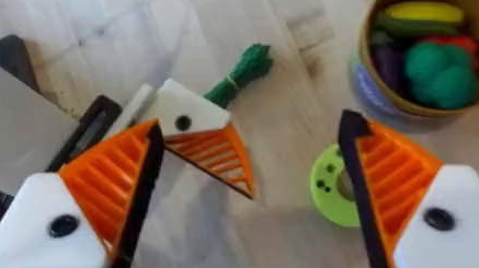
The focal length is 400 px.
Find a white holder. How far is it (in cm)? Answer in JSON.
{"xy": [178, 112], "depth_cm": 26.7}
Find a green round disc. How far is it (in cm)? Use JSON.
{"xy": [334, 186], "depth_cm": 40.3}
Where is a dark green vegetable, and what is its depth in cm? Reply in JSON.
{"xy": [241, 71], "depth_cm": 42.6}
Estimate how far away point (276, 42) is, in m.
0.457
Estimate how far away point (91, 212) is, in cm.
12.4
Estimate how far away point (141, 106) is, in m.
0.258
